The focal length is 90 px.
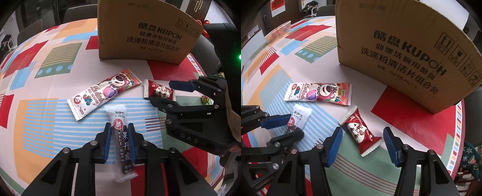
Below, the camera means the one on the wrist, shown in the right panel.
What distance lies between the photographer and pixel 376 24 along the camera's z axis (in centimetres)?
7.8

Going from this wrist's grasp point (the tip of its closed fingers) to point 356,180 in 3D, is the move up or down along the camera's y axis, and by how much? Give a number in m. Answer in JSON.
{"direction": "down", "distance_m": 0.069}

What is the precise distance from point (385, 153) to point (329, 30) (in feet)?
1.438

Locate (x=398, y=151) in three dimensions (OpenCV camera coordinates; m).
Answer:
(0.031, 0.042, 0.069)

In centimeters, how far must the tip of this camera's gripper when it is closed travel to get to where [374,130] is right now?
1.6

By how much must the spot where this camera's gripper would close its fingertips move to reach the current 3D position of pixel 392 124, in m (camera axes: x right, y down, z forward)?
(0.044, -0.005, 0.006)

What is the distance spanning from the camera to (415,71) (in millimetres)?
106

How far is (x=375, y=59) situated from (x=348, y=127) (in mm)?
104

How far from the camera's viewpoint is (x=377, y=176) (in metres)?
0.100

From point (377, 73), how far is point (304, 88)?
12.9 cm

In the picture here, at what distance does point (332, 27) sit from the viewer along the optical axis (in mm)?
297

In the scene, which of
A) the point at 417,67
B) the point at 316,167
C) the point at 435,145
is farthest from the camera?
the point at 435,145

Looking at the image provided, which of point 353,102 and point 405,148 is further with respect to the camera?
point 353,102

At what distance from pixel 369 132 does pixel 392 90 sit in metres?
0.091

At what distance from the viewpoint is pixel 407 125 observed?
0.450ft

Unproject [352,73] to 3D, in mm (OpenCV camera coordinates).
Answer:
(-20, -59, 171)

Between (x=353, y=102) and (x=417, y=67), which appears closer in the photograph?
(x=417, y=67)

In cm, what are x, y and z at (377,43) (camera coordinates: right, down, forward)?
(1.9, -7.9, 10.2)

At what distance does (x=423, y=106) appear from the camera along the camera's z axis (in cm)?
15.3

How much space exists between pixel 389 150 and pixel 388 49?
121mm

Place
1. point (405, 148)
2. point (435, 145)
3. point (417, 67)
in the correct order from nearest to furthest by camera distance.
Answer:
point (405, 148) < point (417, 67) < point (435, 145)

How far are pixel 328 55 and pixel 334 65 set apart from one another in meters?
0.045

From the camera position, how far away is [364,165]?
10.7 cm

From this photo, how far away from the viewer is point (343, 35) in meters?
0.113

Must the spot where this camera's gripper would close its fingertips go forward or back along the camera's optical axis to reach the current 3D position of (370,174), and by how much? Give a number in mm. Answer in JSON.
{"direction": "back", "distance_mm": 28}

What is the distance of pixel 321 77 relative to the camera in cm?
16.2

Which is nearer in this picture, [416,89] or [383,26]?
[383,26]
